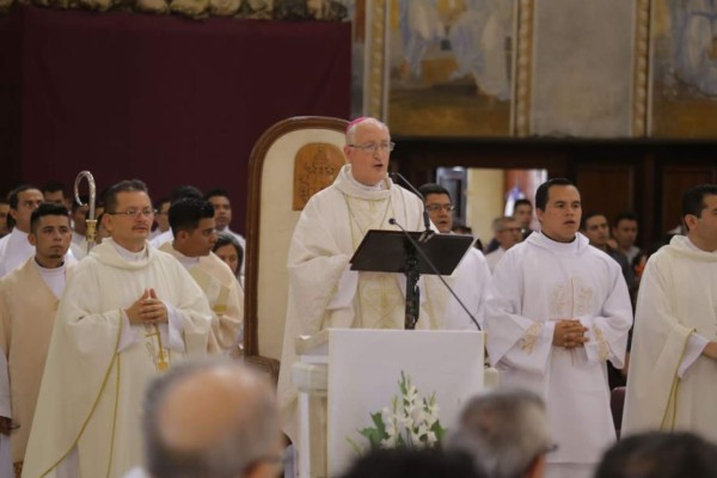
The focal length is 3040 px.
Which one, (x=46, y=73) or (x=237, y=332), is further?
(x=46, y=73)

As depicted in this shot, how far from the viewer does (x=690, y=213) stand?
17422 millimetres

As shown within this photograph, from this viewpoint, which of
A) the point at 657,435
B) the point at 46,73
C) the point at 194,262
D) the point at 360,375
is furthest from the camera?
the point at 46,73

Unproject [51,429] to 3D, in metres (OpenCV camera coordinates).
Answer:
(-1.66, 1.03, 16.41)

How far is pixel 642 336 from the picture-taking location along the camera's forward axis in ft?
56.8

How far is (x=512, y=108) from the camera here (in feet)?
110

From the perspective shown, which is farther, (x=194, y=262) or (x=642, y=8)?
(x=642, y=8)

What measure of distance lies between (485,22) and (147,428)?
27879 millimetres

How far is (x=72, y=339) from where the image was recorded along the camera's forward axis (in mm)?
16281

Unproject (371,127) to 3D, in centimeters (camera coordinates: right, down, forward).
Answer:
(6, -56, 1509)

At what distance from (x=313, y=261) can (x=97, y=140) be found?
17477 millimetres

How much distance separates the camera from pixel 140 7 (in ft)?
107

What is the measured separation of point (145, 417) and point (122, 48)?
26425 mm

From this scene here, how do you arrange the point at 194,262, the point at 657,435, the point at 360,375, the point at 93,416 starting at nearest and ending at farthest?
the point at 657,435, the point at 360,375, the point at 93,416, the point at 194,262

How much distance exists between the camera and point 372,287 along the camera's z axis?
15.2 m

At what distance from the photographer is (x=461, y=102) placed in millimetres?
33812

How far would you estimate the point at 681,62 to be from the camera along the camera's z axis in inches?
1315

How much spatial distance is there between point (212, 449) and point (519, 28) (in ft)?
91.7

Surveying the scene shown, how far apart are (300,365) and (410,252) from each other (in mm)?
828

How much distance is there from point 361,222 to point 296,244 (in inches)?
19.1

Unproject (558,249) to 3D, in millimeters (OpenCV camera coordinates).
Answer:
(1139, 58, 17281)

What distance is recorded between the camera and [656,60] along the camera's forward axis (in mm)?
33375

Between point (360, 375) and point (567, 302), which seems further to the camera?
point (567, 302)
